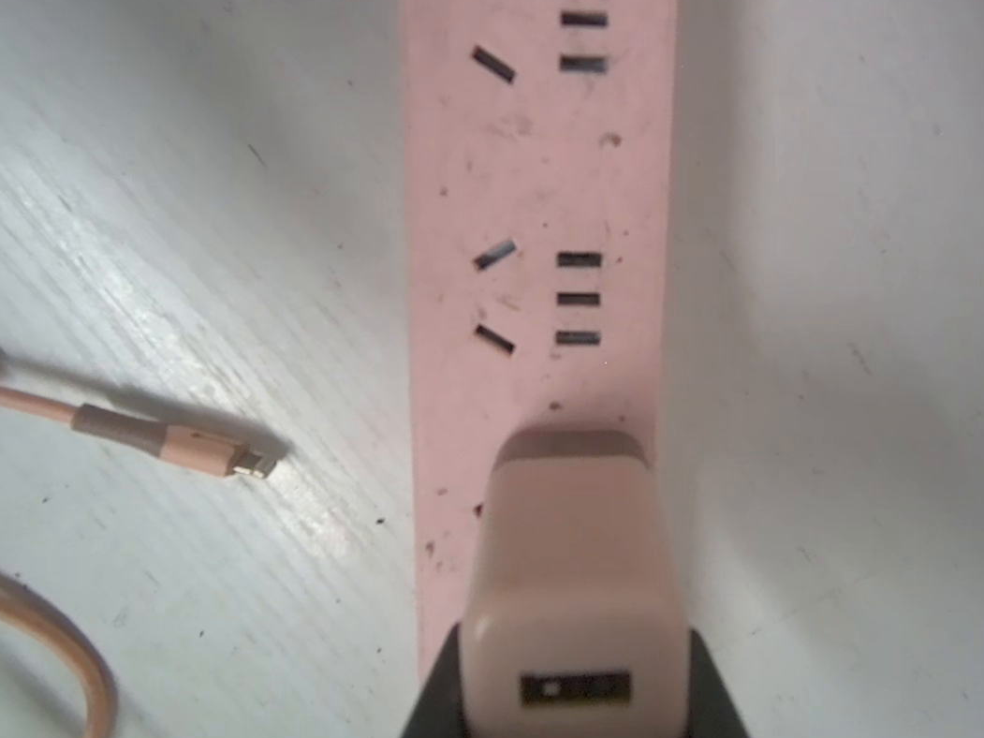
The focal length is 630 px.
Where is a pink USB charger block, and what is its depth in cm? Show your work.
Position in the image: (570, 593)
Opposite edges: (459, 650), (689, 650)
Size in pixels = 689 - 459 = 230 px
Physical size ≈ 2.3 cm
Distance = focal length * physical size / size in pixels = 630 * 2.3 / 230 = 6.3 cm
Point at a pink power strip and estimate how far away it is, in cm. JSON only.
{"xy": [536, 138], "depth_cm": 8.7}
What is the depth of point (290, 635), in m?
0.13
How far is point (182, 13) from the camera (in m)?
0.10
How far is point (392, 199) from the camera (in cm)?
11.3
